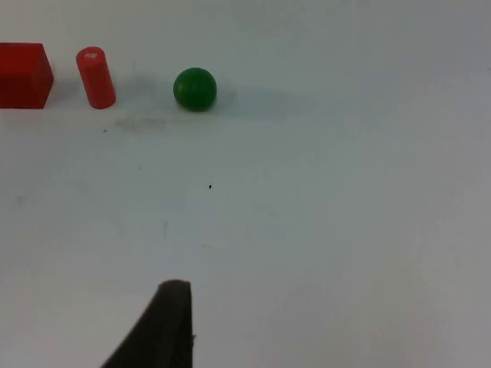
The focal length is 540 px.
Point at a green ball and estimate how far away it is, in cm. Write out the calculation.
Location: (194, 85)
Endpoints: (173, 89), (216, 89)
Size in the image = 216 - 173 = 43 px
Physical size ≈ 4.3 cm
Distance = focal length · physical size / size in the image = 540 · 4.3 / 43 = 54.0 cm
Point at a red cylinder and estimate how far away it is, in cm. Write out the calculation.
Location: (91, 59)
Endpoints: (88, 47), (104, 108)
Size in the image = √((104 - 88)² + (108 - 47)²) = 63 px
Physical size ≈ 6.6 cm
Distance = focal length · physical size / size in the image = 540 · 6.6 / 63 = 56.6 cm
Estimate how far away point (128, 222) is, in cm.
47.6
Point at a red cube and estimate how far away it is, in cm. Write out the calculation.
Location: (16, 72)
Endpoints: (17, 43), (17, 108)
Size in the image = 108 - 43 = 65 px
Physical size ≈ 6.7 cm
Distance = focal length · physical size / size in the image = 540 · 6.7 / 65 = 55.7 cm
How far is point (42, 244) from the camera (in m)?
0.47
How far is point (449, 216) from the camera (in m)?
0.46
